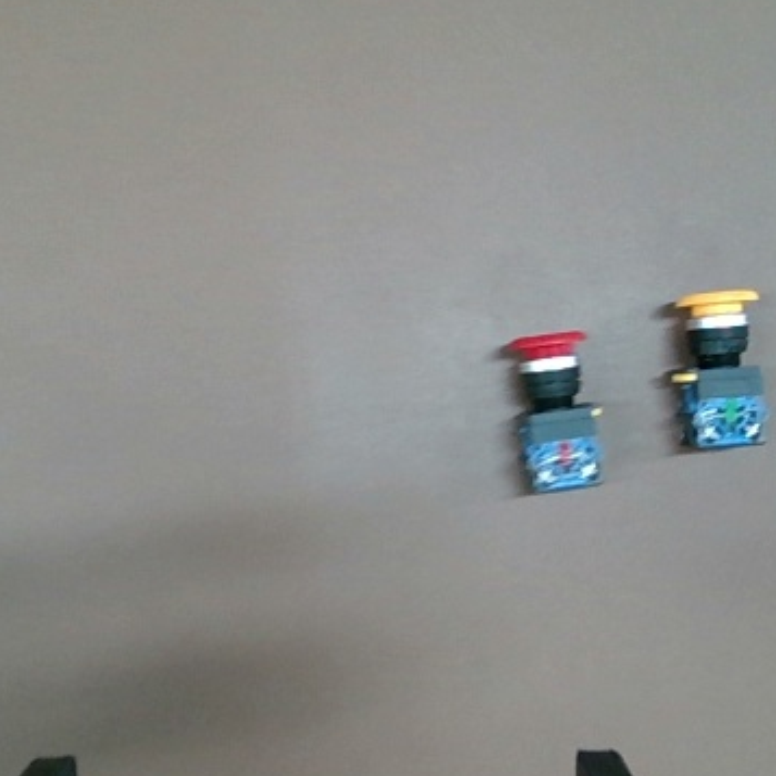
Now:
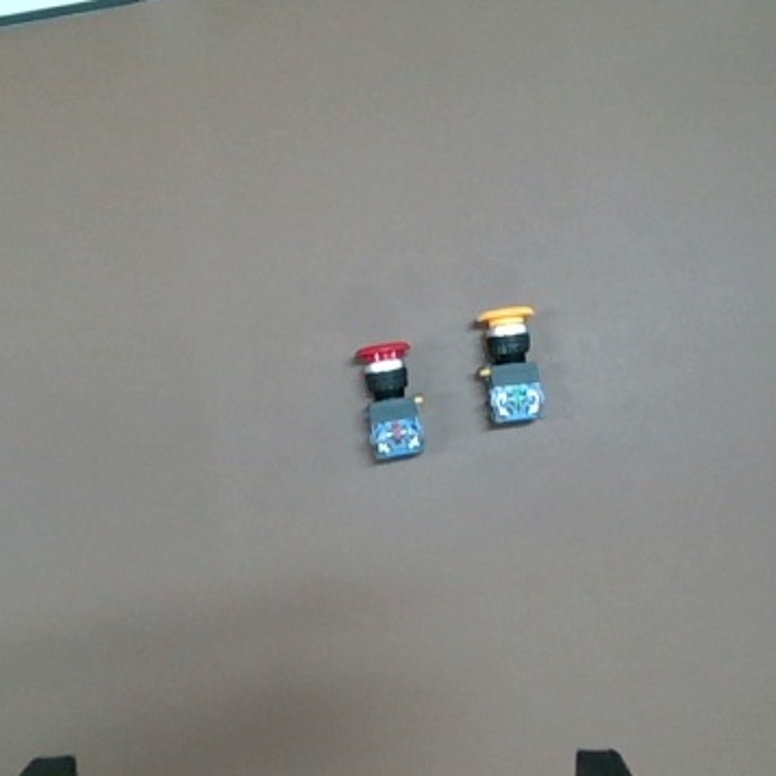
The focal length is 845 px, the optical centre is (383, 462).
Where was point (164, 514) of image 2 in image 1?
[235, 550]
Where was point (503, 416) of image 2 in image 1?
[709, 439]
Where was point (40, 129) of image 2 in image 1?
[79, 9]
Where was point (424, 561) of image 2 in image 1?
[585, 627]
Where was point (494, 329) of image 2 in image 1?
[701, 319]
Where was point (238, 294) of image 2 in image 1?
[347, 254]
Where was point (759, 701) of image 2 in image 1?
out of view
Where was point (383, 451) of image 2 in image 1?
[546, 479]
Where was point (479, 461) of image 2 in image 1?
[664, 496]
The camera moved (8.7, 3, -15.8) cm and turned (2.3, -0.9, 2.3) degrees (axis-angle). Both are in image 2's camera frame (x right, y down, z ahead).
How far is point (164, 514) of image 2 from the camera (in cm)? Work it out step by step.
Match in image 1: (235, 550)
Lens distortion: small
Corrected for the turn = (235, 550) rotated by (-2.3, 0.9, -2.3) degrees = (252, 590)
Disparity in x = 252 - 164 = 88 px
Pixels from centre = 252 - 383 = -131 px
Depth = (focal length × move right - pixels from centre × move ahead) / disparity = (845 × 8.7 - (-131) × (-15.8)) / 88 = (7351.5 - 2069.8) / 88 = 5281.7 / 88 = 60.0 cm
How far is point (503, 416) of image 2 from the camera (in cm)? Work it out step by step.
Match in image 1: (709, 439)
Lens distortion: small
Corrected for the turn = (709, 439) rotated by (-2.3, 0.9, -2.3) degrees = (724, 459)
Disparity in x = 724 - 503 = 221 px
Pixels from centre = 724 - 383 = 341 px
Depth = (focal length × move right - pixels from centre × move ahead) / disparity = (845 × 8.7 - 341 × (-15.8)) / 221 = (7351.5 - (-5387.8)) / 221 = 12739.3 / 221 = 57.6 cm
